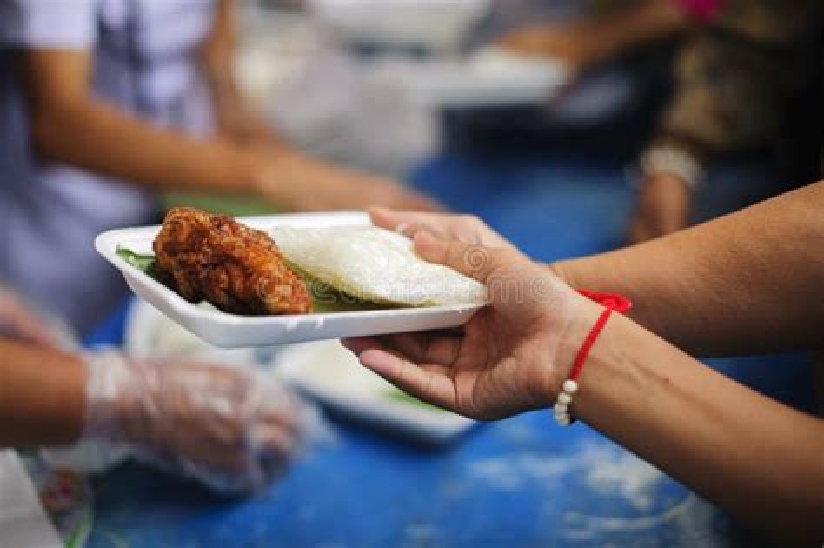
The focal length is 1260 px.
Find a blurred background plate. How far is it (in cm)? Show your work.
Pixel: (364, 394)
Opposite edges: (279, 354), (456, 437)
Size in pixels = √((456 - 279)² + (437 - 354)²) = 195 px
True size ≈ 12.5 cm
Distance = focal length × true size / size in pixels = 1260 × 12.5 / 195 = 80.8 cm
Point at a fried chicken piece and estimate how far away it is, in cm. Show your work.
Pixel: (226, 265)
Opposite edges: (160, 232), (310, 305)
Size in pixels = √((310 - 160)² + (305 - 232)²) = 167 px
True size ≈ 7.7 cm
Distance = focal length × true size / size in pixels = 1260 × 7.7 / 167 = 58.1 cm
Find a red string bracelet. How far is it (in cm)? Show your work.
Pixel: (584, 350)
Opposite edges: (557, 421), (611, 294)
Size in pixels = √((611 - 557)² + (421 - 294)²) = 138 px
True size ≈ 6.7 cm
Distance = focal length × true size / size in pixels = 1260 × 6.7 / 138 = 61.2 cm
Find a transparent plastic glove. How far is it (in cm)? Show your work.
Pixel: (195, 418)
Opposite edges: (87, 392), (299, 444)
Size in pixels = √((299 - 87)² + (444 - 392)²) = 218 px
True size ≈ 12.8 cm
Distance = focal length × true size / size in pixels = 1260 × 12.8 / 218 = 74.0 cm
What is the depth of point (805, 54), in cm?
92.7
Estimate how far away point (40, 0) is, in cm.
90.0
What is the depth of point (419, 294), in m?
0.61
